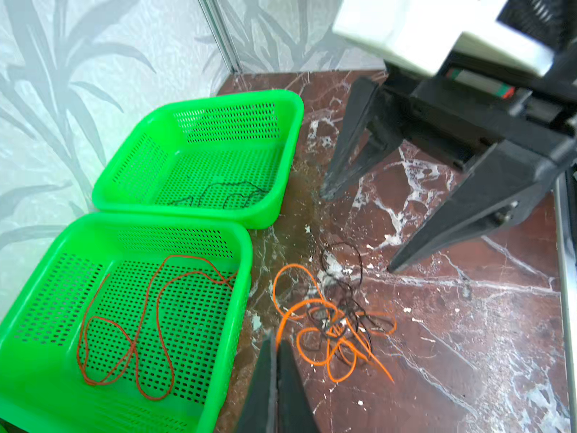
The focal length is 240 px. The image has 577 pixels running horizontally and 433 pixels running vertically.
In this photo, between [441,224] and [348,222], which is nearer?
[441,224]

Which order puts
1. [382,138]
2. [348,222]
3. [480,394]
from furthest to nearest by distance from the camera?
[348,222] > [480,394] > [382,138]

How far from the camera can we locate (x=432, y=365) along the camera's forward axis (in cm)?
28.7

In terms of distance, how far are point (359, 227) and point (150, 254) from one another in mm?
386

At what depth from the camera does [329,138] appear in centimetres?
49.5

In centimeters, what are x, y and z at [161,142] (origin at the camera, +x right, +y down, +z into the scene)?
(-29.6, -16.1, 55.0)

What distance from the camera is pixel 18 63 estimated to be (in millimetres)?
361

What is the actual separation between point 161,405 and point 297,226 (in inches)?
12.11

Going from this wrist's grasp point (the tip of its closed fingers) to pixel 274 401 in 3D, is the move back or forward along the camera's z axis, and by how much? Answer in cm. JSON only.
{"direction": "back", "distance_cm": 2.7}

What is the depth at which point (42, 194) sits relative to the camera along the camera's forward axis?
1.362ft

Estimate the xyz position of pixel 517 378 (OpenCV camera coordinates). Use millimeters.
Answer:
(240, 159, 266)

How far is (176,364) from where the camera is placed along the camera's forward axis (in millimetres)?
352

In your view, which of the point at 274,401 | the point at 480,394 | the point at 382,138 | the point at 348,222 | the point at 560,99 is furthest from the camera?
the point at 348,222

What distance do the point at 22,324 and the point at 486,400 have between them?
620 millimetres

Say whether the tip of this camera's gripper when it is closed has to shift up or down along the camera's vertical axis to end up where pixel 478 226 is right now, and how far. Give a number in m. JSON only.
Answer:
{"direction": "up", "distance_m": 0.045}

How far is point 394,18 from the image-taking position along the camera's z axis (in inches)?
2.85

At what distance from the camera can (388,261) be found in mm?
354

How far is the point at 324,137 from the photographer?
19.67 inches

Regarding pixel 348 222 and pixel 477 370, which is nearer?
pixel 477 370

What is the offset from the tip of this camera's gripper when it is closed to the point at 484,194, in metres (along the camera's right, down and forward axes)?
(0.092, -0.060, 0.018)

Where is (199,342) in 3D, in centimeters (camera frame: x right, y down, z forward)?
(-13.2, 17.5, 35.4)

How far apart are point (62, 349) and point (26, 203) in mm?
242

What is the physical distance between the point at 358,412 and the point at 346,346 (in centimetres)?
6.3

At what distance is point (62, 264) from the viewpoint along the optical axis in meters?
0.401

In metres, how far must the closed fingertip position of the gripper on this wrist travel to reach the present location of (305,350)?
0.258

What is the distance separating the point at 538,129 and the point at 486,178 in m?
0.023

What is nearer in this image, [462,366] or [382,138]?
[382,138]
